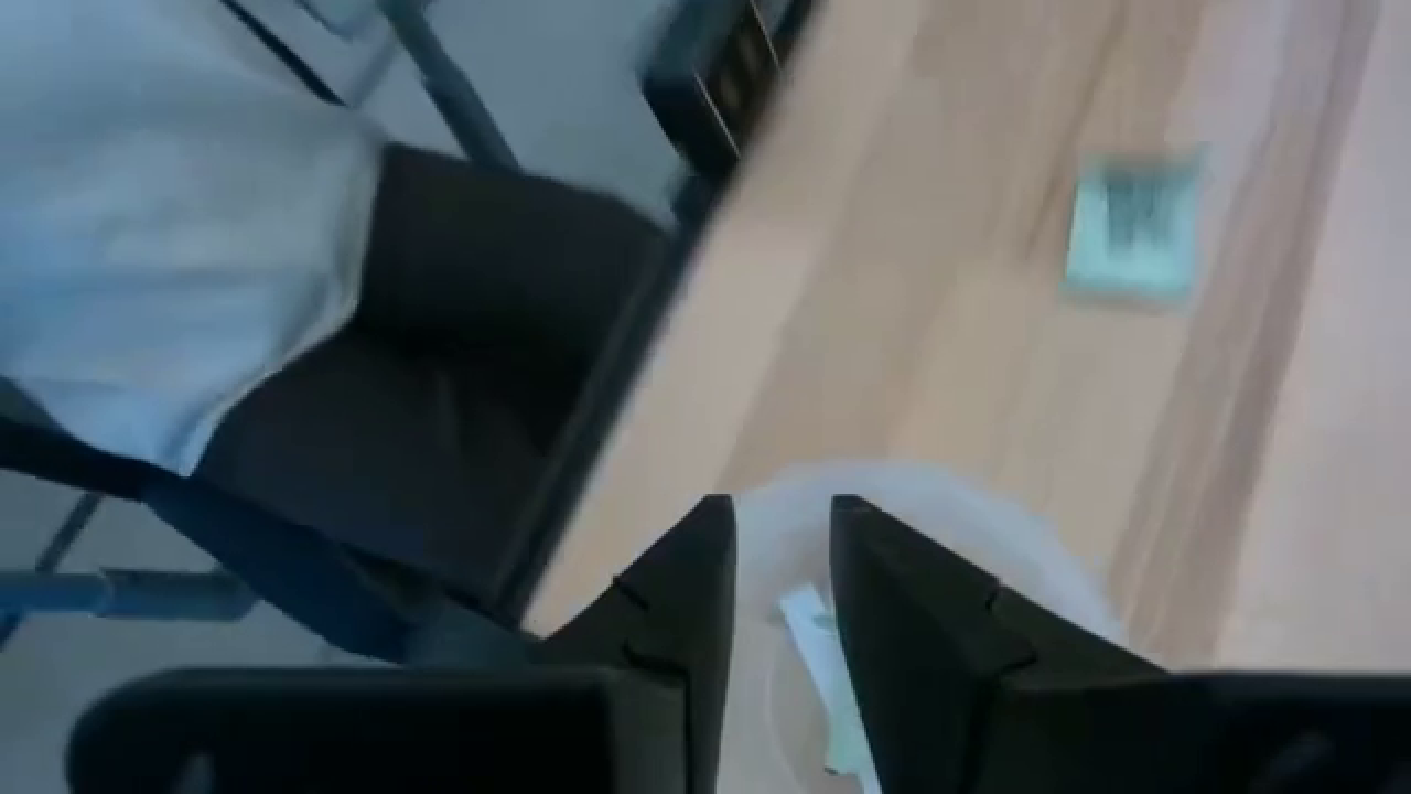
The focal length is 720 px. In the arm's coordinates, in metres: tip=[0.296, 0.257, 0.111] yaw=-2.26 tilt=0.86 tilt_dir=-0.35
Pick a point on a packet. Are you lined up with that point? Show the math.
Packet: pixel (814, 640)
Where the gripper would land if lowered straight down: (885, 621)
Error right in the image ≈ -0.020 m
Error up in the image ≈ -0.005 m
Image right, in the arm's axes = (cos(yaw), sin(yaw)) = (cos(-2.26), sin(-2.26)) = (-0.636, -0.772)
Image up, in the arm's axes = (-sin(yaw), cos(yaw)) = (0.772, -0.636)
Move = error right · image right + error up · image up = -0.020 · (-0.636, -0.772) + (-0.005) · (0.772, -0.636) = (0.009, 0.019) m
Target = tip + move = (0.296, 0.257) + (0.009, 0.019) = (0.305, 0.276) m
Distance to move = √(0.009² + 0.019²) = 0.021 m
Lined up (within 0.02 m)? 0.021 ≥ 0.02, so no
